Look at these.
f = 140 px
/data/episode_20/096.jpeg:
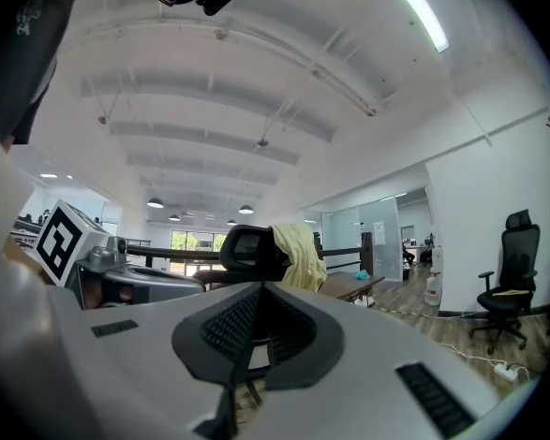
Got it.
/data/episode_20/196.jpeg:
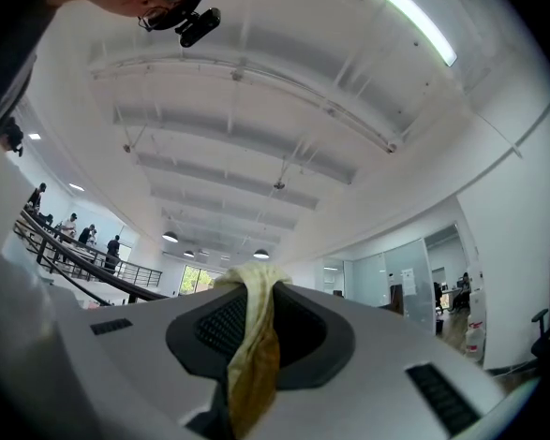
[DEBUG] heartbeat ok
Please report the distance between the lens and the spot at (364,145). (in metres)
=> Close to 2.23 meters.
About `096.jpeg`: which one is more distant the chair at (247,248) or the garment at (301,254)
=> The chair, I'd say.
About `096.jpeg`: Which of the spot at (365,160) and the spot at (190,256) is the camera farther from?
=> The spot at (365,160) is further.
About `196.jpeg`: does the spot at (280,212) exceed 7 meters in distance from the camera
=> no
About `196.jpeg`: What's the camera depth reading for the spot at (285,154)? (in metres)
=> Estimated at 2.68 meters.
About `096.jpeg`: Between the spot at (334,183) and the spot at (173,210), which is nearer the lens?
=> The spot at (334,183) is closer to the camera.
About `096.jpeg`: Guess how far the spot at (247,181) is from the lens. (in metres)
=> Around 4.91 meters.
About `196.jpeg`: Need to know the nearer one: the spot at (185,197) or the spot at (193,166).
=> The closer one is the spot at (193,166).
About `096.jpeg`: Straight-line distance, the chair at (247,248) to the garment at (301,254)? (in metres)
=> Around 0.19 meters.
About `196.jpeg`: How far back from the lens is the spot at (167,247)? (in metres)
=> Roughly 5.53 meters.
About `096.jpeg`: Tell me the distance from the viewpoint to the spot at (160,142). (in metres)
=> 2.82 meters or so.
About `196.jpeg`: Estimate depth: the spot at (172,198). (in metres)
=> It's 4.09 meters away.
